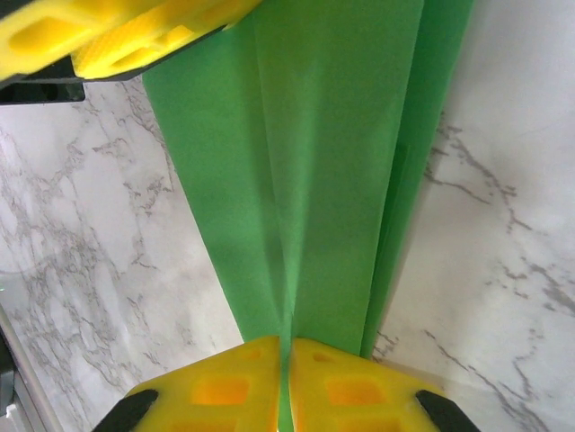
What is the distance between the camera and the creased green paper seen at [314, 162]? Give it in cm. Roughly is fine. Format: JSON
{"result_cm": 8}
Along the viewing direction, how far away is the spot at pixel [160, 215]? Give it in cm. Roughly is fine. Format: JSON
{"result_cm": 13}
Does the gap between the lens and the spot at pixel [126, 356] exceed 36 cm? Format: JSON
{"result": false}
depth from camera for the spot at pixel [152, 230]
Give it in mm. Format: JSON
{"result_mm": 131}
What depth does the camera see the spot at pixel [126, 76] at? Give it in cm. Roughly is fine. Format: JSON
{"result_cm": 9}
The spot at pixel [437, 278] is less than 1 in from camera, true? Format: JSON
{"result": false}
